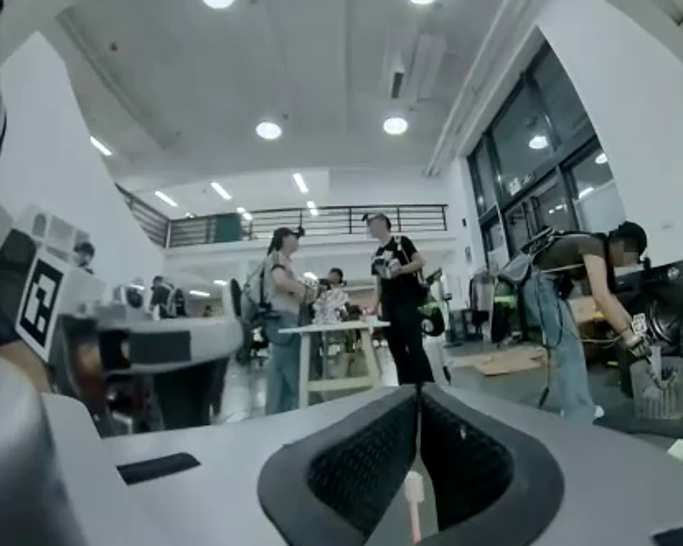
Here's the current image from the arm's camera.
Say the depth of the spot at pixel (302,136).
597 cm
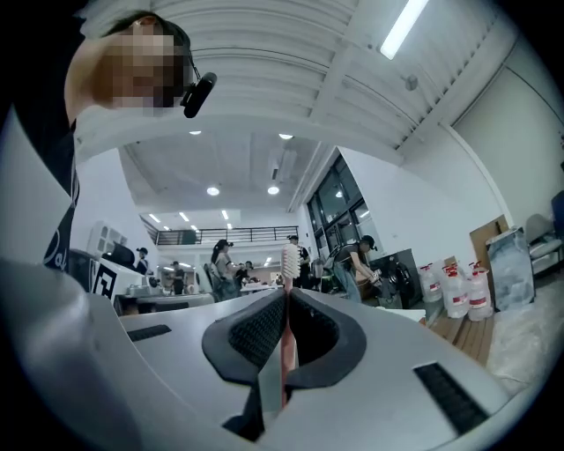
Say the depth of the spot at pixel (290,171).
559 cm
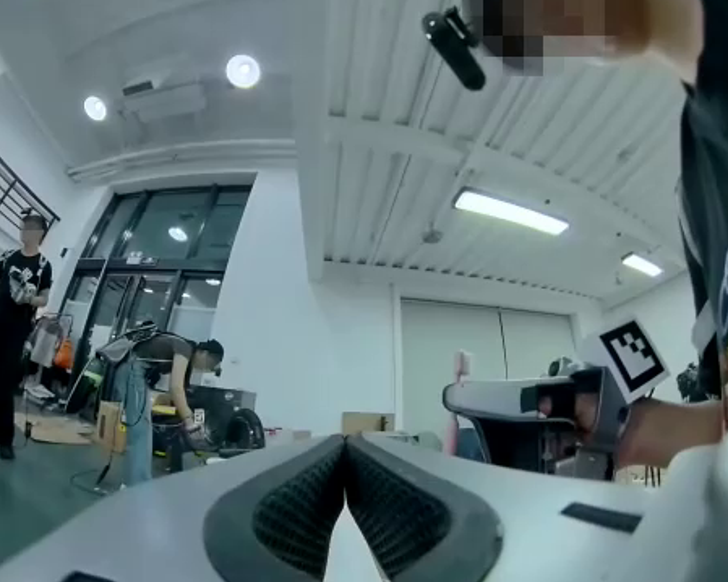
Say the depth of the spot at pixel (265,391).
254 cm
